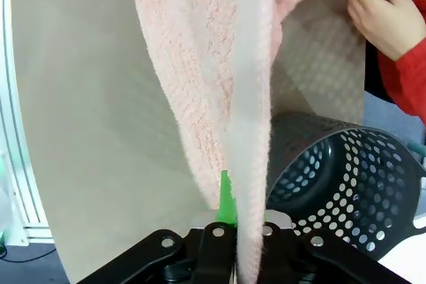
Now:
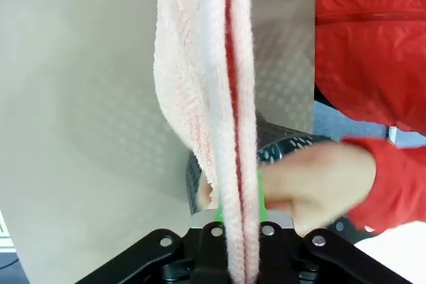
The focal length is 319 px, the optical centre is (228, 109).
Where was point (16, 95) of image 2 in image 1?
[61, 84]
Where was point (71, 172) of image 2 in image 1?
[117, 163]
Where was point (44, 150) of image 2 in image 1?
[89, 140]
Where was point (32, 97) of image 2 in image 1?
[78, 86]
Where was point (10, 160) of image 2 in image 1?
[53, 150]
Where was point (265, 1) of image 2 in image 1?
out of view
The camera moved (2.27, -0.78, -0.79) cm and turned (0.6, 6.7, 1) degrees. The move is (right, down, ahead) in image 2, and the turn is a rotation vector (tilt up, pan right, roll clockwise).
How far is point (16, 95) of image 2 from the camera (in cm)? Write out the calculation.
Match in image 1: (61, 84)
Lens distortion: too large to triangulate
Estimated depth: about 42.4 cm
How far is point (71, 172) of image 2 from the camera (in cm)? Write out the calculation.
Match in image 1: (117, 163)
Lens distortion: too large to triangulate
Estimated depth: about 47.8 cm
